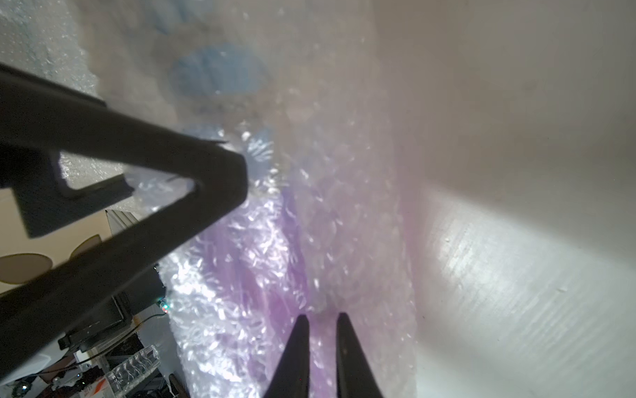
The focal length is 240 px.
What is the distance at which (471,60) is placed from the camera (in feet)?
0.316

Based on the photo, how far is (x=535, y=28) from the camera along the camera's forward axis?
0.084 meters

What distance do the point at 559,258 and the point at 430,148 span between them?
0.068m

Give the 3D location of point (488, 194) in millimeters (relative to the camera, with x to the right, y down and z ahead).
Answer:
(77, -2, 108)

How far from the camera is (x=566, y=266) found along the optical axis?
10.0 cm

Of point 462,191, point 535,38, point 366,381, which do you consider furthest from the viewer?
point 462,191

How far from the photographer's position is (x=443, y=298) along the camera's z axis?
0.442 ft

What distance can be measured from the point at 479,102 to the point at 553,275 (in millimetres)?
77

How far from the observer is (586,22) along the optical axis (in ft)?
0.256

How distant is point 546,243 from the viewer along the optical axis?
0.334ft

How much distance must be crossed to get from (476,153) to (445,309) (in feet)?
0.274

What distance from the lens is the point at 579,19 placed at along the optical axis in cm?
7.9

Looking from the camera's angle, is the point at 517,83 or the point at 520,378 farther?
the point at 520,378

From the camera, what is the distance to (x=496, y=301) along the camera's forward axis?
0.120 m

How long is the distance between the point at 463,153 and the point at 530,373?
4.31 inches

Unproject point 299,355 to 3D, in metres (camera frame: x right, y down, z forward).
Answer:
(-0.006, 0.045, 0.074)

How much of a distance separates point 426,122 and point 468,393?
5.94 inches

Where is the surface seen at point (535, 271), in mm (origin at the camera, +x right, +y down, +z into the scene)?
(97, 30, 107)

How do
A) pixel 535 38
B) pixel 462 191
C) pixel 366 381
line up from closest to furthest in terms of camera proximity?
1. pixel 366 381
2. pixel 535 38
3. pixel 462 191

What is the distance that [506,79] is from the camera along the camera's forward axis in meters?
0.093

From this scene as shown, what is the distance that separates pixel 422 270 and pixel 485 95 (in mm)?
88

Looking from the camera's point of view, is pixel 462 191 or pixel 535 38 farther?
pixel 462 191

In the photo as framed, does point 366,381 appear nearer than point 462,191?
Yes
